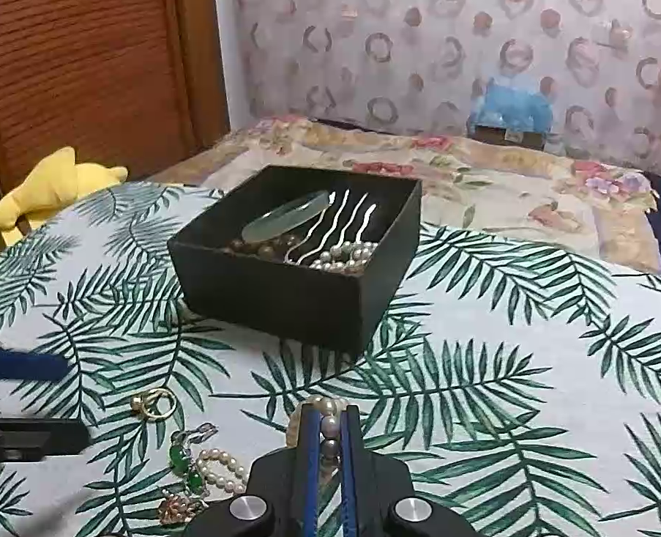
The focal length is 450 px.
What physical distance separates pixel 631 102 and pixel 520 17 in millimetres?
610

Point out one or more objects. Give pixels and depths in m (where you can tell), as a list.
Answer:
- black box (296,295): 0.246 m
- gold ring (153,403)
- pearl necklace (323,418)
- yellow plush toy (38,202): 0.682 m
- pendant (178,508): 0.175 m

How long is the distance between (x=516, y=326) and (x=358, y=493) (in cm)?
21.2

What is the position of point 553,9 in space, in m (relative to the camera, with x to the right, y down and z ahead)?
(0.954, -1.146, 1.554)

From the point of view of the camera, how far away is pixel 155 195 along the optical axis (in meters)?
0.479

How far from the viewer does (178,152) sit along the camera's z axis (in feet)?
4.669

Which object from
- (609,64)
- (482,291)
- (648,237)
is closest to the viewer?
(482,291)

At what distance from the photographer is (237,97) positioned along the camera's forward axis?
2403 mm

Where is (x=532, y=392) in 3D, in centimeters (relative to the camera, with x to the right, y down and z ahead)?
(10.9, 6.5, 22.0)

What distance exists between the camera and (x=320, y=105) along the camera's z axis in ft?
7.361

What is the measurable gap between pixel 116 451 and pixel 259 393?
0.086m

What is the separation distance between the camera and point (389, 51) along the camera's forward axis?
1.953 meters

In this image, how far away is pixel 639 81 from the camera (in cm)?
150.4

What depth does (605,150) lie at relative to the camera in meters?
1.727

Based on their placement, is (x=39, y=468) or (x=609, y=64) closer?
(x=39, y=468)

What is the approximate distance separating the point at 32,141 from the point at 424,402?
1100 millimetres

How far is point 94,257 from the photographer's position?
14.87 inches

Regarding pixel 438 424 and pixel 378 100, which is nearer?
pixel 438 424
